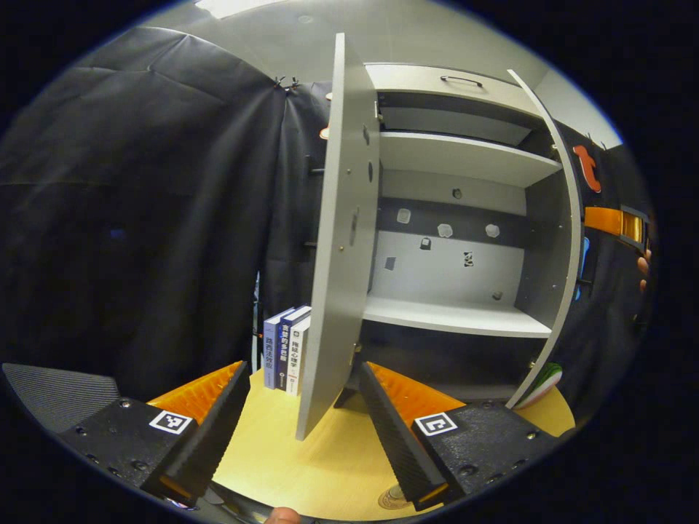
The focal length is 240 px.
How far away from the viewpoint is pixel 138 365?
35.3cm

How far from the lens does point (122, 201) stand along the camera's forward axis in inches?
11.82

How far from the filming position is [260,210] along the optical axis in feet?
2.509

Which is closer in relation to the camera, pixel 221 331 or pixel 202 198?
pixel 202 198

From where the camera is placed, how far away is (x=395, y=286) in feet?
2.375

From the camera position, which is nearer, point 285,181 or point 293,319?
point 293,319

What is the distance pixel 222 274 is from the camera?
2.120 feet

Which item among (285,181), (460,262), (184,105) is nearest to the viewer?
(184,105)

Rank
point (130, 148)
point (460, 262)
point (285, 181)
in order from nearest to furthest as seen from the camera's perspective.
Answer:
point (130, 148) → point (460, 262) → point (285, 181)

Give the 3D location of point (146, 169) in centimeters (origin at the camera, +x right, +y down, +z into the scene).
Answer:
(-44.3, -24.7, 33.6)

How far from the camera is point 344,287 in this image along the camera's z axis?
289 millimetres

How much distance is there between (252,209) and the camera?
725mm

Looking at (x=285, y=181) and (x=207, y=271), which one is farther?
(x=285, y=181)

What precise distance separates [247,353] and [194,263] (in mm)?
511

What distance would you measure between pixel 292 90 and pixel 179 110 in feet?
2.148

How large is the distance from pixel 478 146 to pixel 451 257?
1.239ft

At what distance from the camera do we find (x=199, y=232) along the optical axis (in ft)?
1.733

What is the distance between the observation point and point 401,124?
620mm

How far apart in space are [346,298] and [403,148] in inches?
17.46

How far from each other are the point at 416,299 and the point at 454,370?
272 mm

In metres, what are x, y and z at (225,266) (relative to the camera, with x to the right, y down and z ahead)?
(-0.385, 0.014, 0.652)

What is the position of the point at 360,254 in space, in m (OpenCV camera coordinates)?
(0.018, -0.013, 0.358)

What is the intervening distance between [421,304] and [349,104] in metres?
0.570
